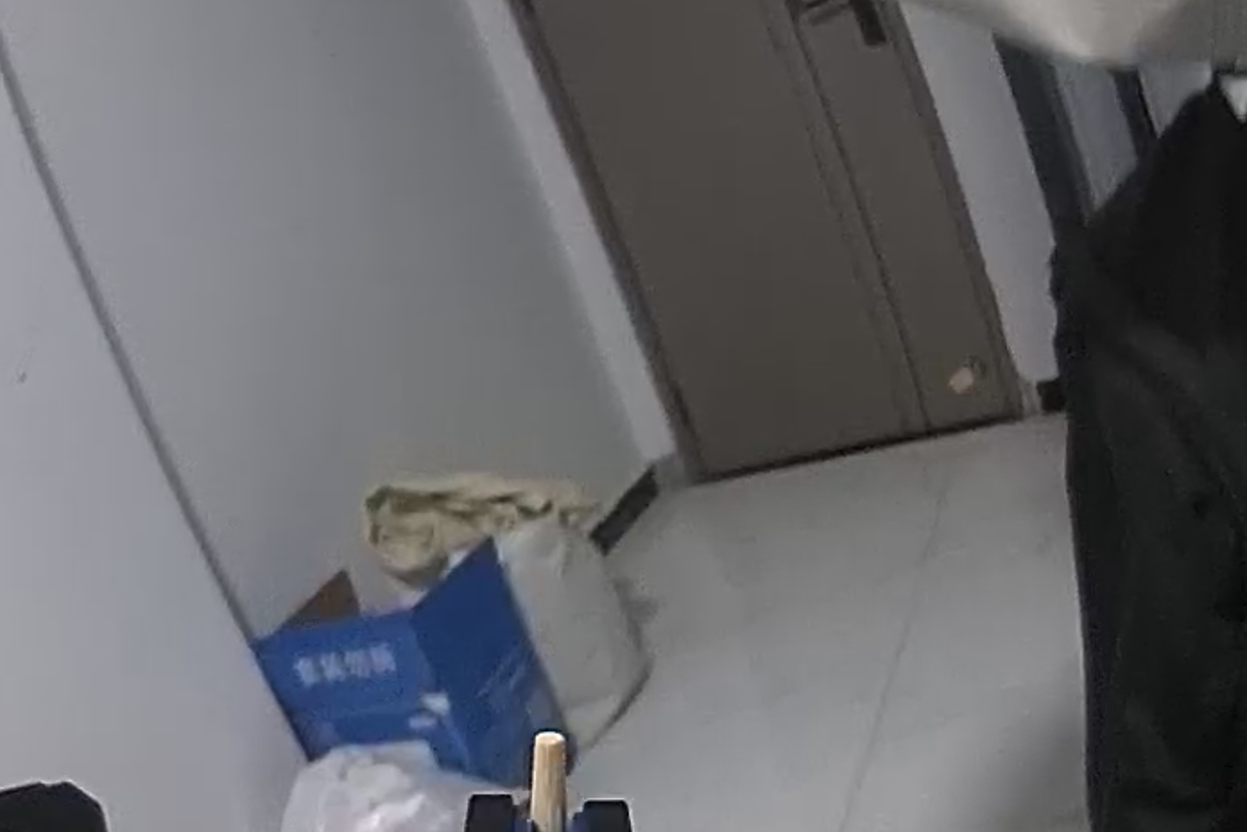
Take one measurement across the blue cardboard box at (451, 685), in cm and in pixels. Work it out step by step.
Physical span ≈ 35.7 cm
Endpoints: (304, 749), (534, 649)
Span in the image = √((534 − 304)² + (749 − 649)²) = 251 px
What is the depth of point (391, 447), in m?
1.881
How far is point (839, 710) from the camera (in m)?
1.518
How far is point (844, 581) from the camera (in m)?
1.898
